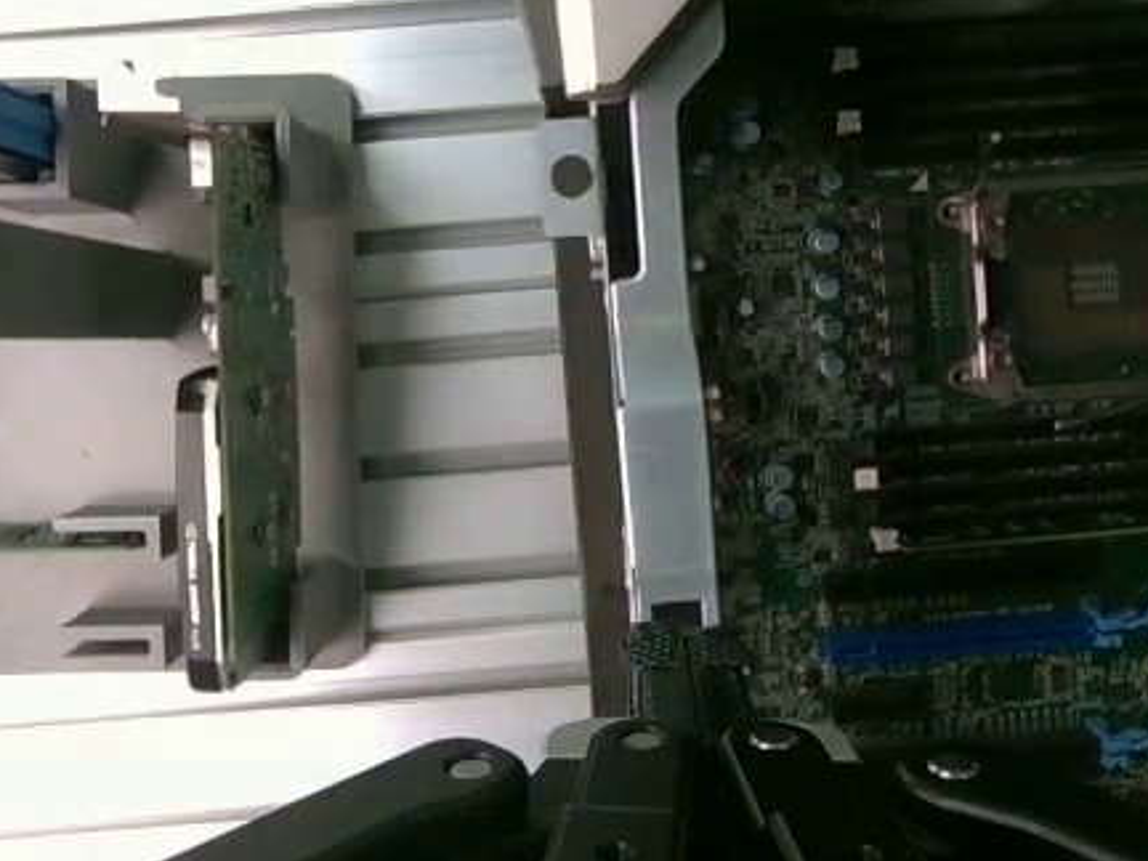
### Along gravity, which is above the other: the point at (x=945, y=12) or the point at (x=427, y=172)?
point at (x=945, y=12)

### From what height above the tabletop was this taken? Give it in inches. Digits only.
14.5

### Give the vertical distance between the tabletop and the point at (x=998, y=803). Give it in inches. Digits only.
10.8

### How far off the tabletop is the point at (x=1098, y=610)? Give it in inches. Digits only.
0.7

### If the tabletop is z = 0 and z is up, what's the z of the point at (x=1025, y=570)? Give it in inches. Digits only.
0.7

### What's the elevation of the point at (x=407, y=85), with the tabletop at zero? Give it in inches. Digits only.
0.0

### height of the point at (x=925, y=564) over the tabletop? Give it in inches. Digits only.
0.7

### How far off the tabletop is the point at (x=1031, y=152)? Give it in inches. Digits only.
0.6

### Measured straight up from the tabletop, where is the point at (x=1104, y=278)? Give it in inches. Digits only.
0.6

